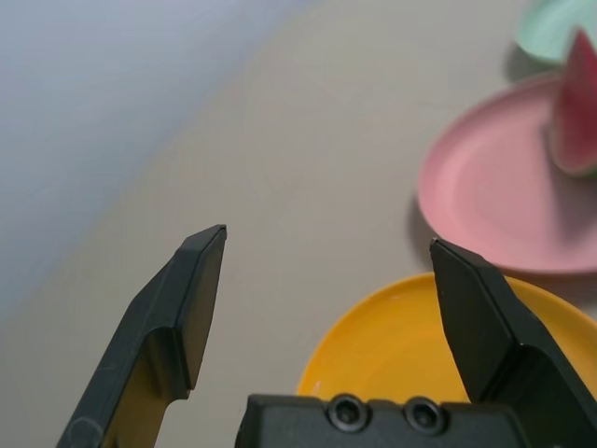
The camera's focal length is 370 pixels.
**Question:** What distance separates the spot at (x=464, y=259) from the camera, in meters?
**Answer:** It's about 0.103 metres away.

**Question:** Of the spot at (x=77, y=134) and the spot at (x=546, y=175), which lies nearer to the camera?
**Answer:** The spot at (x=546, y=175), it seems.

**Question:** Answer this for the image: the spot at (x=313, y=245) closer to the camera than the spot at (x=67, y=43)? (Y/N)
**Answer:** Y

**Question:** What's the z-distance of the spot at (x=572, y=413) from the camera, in meters?
**Answer:** Approximately 0.067 metres.

**Question:** Depth to the spot at (x=106, y=39), please. Report lengths in meters.
**Answer:** 0.589 metres from the camera.

